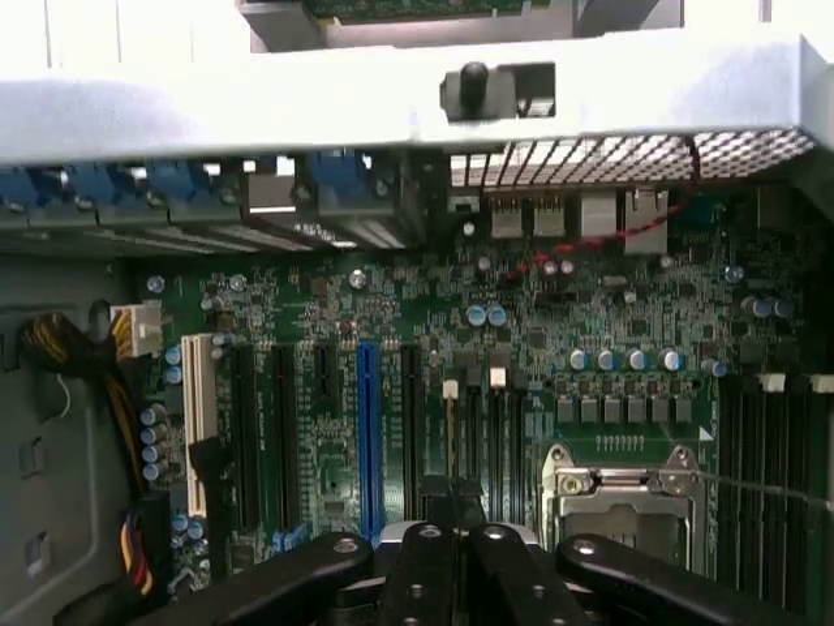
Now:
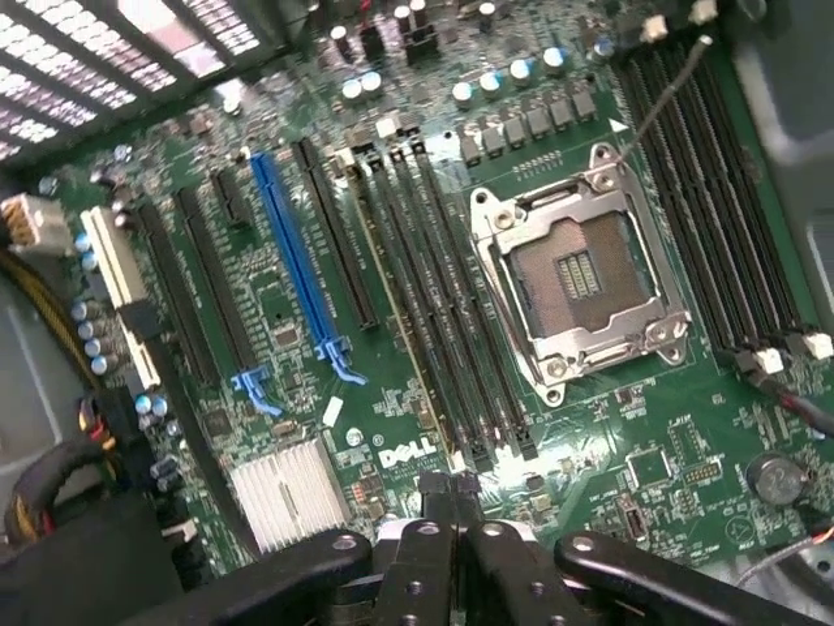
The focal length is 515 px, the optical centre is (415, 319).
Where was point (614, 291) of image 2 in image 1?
hidden
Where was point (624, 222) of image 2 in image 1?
[678, 525]
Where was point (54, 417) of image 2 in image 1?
[97, 522]
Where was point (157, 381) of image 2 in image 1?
[202, 513]
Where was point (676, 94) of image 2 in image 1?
[768, 434]
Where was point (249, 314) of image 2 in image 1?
[306, 474]
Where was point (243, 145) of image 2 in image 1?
[354, 319]
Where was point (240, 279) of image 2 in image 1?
[308, 439]
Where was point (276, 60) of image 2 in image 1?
[414, 253]
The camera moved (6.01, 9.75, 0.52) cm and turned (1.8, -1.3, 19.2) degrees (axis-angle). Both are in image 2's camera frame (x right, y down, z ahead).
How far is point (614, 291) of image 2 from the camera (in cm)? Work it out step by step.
Same point in image 1: hidden, so can't triangulate
Estimated depth ~ 22.4 cm
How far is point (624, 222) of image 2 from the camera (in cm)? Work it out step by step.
Same point in image 1: (678, 525)
Lens distortion: small
With the camera's turn undone = (678, 525) rotated by (-1.8, 1.3, -19.2) degrees = (753, 444)
Disparity in y = 444 - 222 = 222 px
Pixels from centre = 444 - 319 = 125 px
Depth = (focal length * move down - pixels from centre * move ahead) / disparity = (515 * 9.75 - 125 * 0.52) / 222 = (5021.25 - 65) / 222 = 4956.25 / 222 = 22.3 cm
